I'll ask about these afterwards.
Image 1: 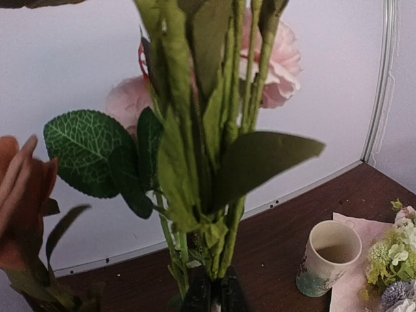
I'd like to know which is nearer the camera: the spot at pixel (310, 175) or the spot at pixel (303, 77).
The spot at pixel (303, 77)
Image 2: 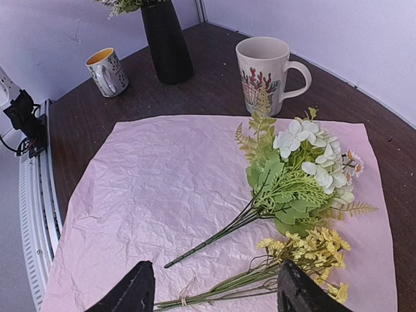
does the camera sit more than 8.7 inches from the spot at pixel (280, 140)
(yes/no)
Yes
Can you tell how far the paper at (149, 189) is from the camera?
14.2 inches
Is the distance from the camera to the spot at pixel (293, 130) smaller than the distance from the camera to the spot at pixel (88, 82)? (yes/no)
Yes
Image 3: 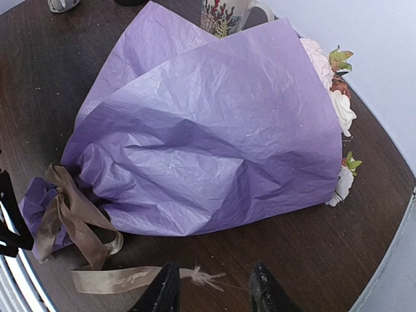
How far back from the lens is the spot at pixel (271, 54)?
5.6 inches
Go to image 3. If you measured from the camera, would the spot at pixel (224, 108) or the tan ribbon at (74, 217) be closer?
The spot at pixel (224, 108)
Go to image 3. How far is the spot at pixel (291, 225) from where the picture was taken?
11.5 inches
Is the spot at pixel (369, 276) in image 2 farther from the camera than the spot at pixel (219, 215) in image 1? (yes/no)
Yes
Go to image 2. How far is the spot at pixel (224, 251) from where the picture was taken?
11.2 inches
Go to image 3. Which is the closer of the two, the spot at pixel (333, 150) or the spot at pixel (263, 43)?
The spot at pixel (263, 43)
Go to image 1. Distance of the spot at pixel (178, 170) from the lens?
2.7 inches
